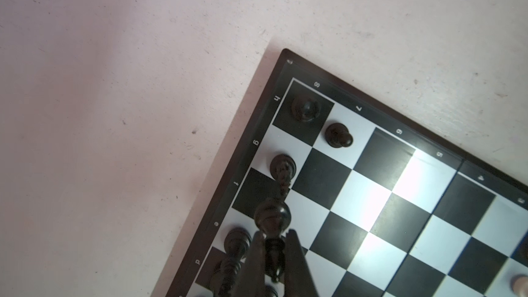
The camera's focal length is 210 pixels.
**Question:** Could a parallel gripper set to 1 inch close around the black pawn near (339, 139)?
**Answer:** yes

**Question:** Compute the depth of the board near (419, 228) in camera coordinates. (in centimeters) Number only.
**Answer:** 14.6

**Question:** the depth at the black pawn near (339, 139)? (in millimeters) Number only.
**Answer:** 126

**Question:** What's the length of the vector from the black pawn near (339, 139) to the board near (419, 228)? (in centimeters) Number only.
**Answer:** 9.0

